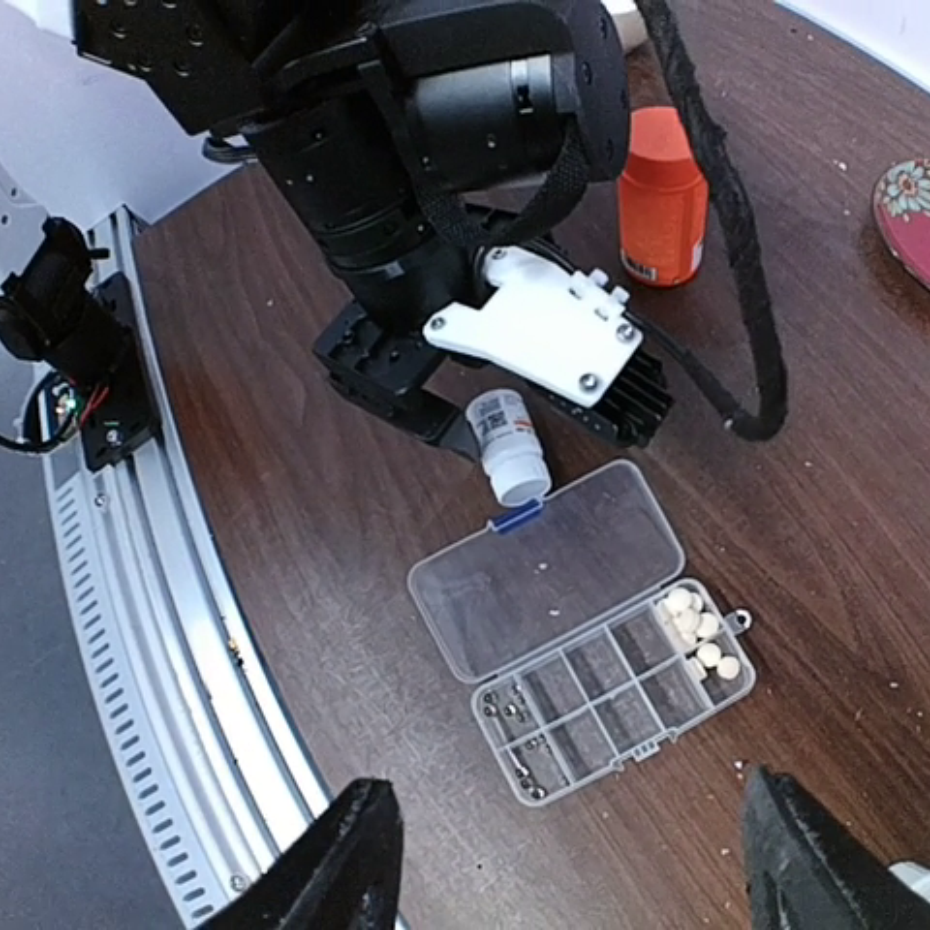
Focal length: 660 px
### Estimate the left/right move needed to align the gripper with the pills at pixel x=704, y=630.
68 millimeters to the right

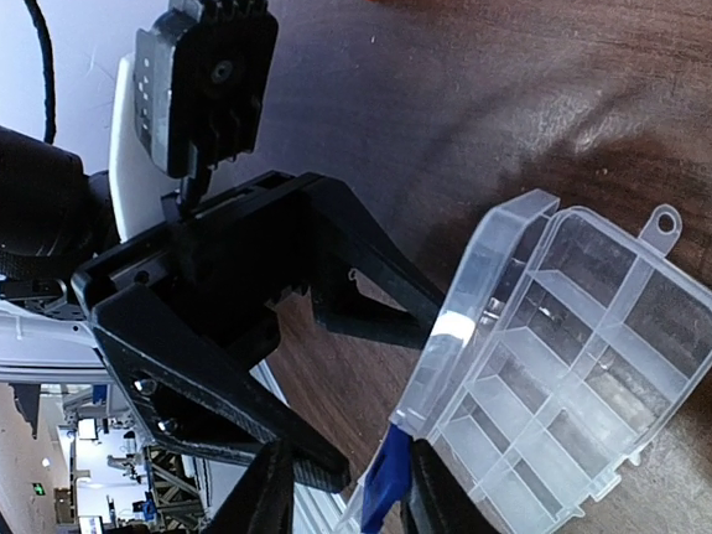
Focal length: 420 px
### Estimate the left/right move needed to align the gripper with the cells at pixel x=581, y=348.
80 millimeters to the right

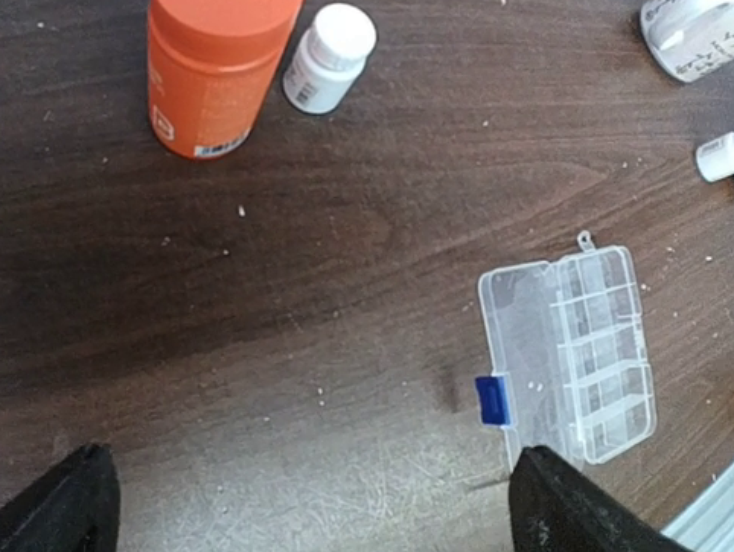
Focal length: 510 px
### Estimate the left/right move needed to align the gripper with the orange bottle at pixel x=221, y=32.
29 millimeters to the left

